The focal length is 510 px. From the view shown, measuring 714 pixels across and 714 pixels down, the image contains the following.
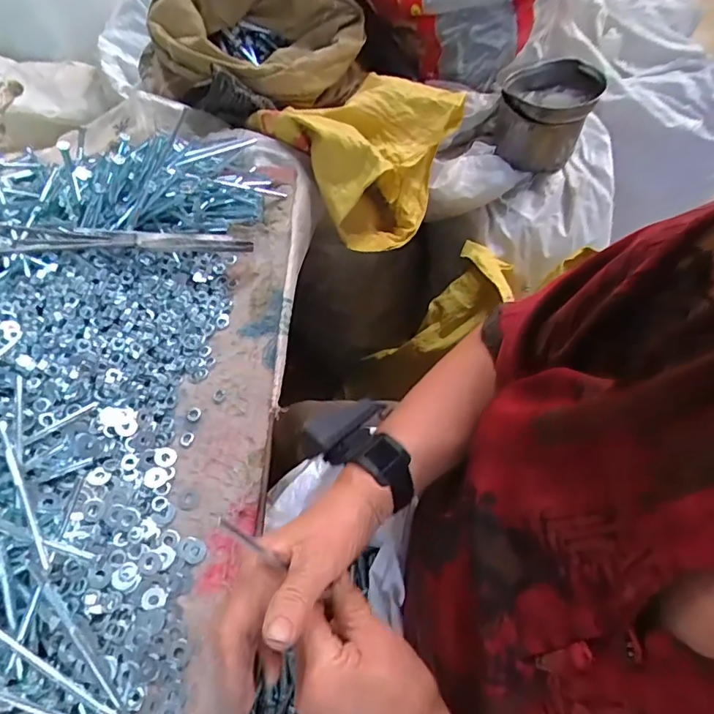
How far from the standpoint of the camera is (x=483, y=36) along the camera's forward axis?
0.859 metres

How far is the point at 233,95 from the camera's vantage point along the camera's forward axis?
686mm

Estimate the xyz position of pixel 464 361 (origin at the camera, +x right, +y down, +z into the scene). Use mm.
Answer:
(92, 4, 433)

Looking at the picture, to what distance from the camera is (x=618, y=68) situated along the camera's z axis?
969 mm

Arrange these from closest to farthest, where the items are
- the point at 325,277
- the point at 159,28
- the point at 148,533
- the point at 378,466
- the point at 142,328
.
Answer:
the point at 378,466
the point at 148,533
the point at 142,328
the point at 159,28
the point at 325,277

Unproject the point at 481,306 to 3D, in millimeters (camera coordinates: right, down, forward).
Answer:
(190, -76, 770)

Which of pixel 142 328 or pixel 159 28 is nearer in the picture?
pixel 142 328

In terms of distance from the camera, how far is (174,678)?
38.5cm

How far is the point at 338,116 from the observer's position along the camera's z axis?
0.668 metres

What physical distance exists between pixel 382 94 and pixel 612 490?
611 millimetres

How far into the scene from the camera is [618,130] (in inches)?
36.57

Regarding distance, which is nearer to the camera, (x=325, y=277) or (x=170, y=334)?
(x=170, y=334)

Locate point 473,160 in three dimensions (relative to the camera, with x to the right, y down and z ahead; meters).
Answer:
(0.185, -0.311, 0.801)

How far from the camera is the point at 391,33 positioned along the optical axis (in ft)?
2.869

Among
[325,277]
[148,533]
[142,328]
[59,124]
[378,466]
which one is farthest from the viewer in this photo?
[59,124]

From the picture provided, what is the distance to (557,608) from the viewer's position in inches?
11.08

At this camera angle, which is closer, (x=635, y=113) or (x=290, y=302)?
(x=290, y=302)

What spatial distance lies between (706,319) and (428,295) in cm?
76.8

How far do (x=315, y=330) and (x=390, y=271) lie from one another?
0.620 ft

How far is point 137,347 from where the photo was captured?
501 millimetres

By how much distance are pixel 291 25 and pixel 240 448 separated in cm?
65.5

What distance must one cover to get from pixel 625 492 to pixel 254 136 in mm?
609

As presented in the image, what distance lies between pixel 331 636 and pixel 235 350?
0.285 meters
